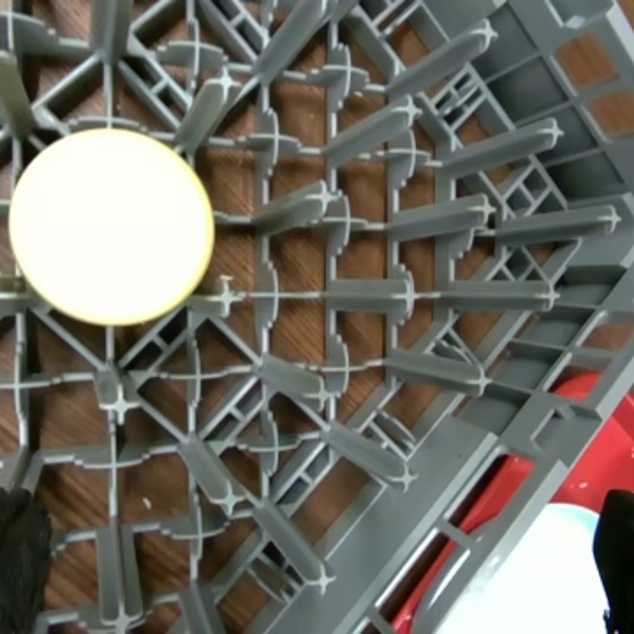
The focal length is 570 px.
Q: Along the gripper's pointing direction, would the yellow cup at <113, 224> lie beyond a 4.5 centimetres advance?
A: yes
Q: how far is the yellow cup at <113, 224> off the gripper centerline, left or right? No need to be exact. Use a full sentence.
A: The left/right displacement of the yellow cup at <113, 224> relative to the tool tip is 6 centimetres to the left.
